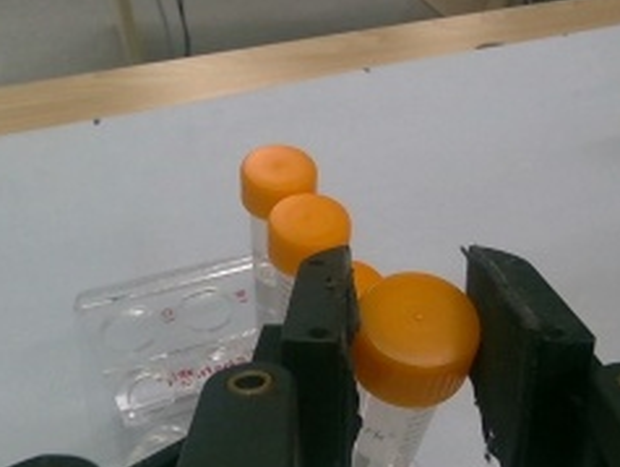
Does the orange cap at (415, 345) measure less than 3.5 cm from side to side?
A. Yes
B. No
Answer: A
what is distance of the orange cap at (415, 345) to the camera
A. 9.2 cm
B. 5.0 cm
Answer: A
